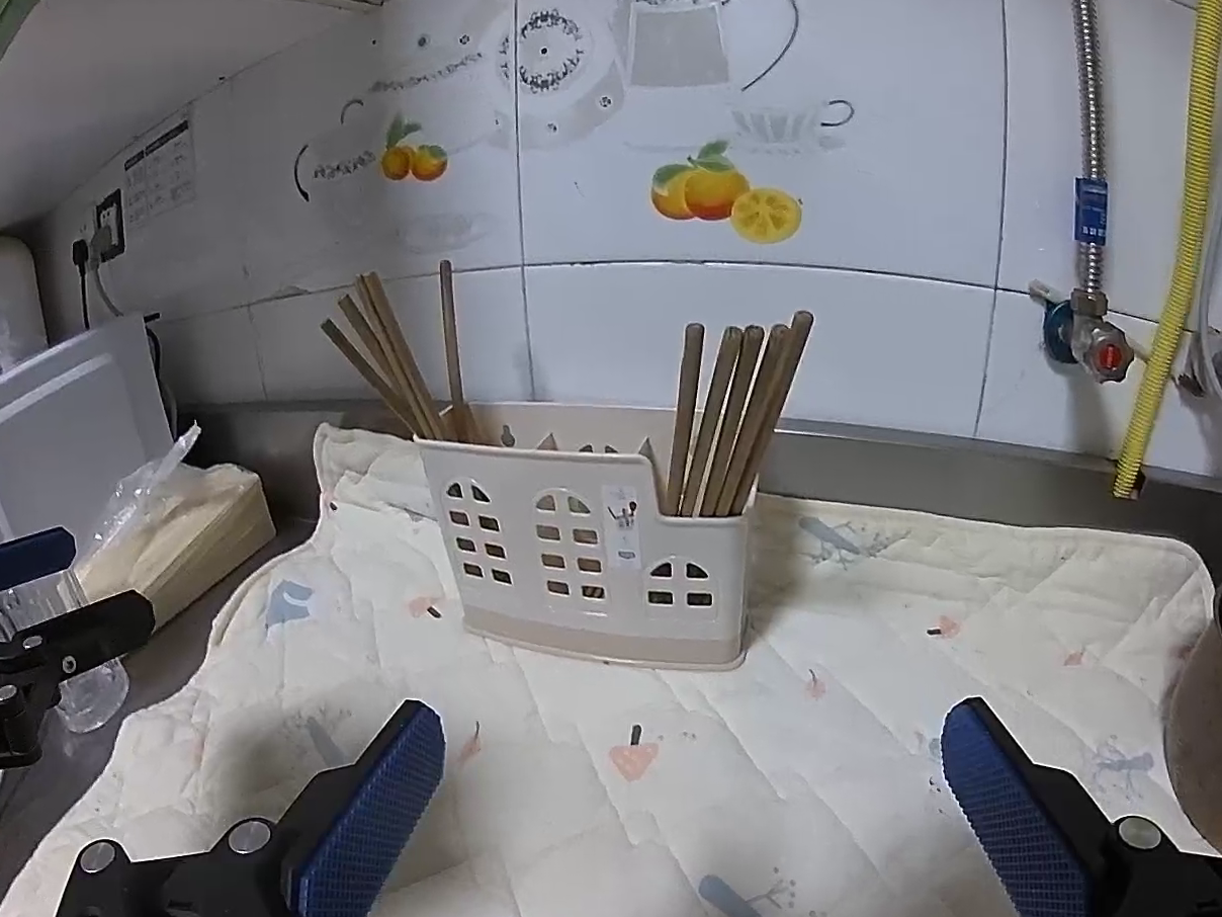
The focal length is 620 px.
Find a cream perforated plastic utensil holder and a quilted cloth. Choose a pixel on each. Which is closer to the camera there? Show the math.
Cream perforated plastic utensil holder: at (563, 549), depth ≈ 34.3 cm
Quilted cloth: at (681, 914), depth ≈ 23.5 cm
Comparison: 23.5 < 34.3
Closer: quilted cloth
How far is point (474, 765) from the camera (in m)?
0.305
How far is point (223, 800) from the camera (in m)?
0.258
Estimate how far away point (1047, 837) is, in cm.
7.1
